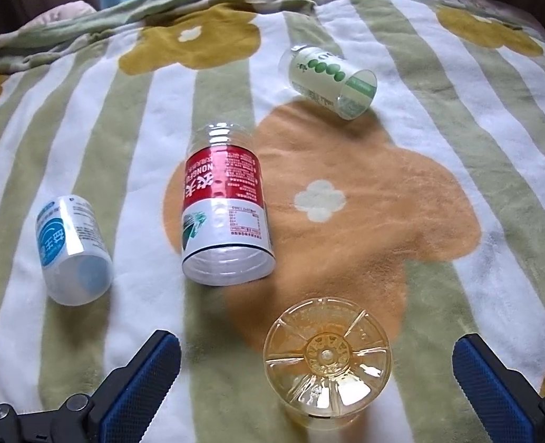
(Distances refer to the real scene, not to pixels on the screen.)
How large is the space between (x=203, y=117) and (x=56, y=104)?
272 millimetres

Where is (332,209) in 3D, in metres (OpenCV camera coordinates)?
(0.051, -0.011, 0.273)

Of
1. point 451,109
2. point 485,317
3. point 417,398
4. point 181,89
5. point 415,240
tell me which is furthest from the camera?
point 181,89

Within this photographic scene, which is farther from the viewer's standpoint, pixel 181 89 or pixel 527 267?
pixel 181 89

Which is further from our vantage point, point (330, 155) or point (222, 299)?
point (330, 155)

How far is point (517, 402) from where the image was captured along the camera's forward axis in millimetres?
56

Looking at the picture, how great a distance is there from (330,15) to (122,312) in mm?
567

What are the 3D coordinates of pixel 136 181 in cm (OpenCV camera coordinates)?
(-14.0, -4.2, 31.1)

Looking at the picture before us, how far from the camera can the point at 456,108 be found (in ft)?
1.160

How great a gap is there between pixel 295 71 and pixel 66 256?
29.6 centimetres

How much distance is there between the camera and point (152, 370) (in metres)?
0.094

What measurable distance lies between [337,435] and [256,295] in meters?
0.113

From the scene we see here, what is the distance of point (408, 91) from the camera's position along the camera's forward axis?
1.215ft

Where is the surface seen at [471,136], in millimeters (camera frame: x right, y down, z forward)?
(227, -104, 319)

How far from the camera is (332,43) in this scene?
17.39 inches

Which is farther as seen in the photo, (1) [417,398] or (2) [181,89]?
(2) [181,89]

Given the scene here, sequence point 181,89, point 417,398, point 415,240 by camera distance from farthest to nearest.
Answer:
point 181,89 > point 415,240 > point 417,398

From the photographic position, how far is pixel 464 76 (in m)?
0.380

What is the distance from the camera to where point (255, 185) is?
0.779 ft

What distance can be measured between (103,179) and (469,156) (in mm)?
394

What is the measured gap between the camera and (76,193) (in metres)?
0.308

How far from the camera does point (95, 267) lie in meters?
0.224

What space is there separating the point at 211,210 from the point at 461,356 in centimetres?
16.8
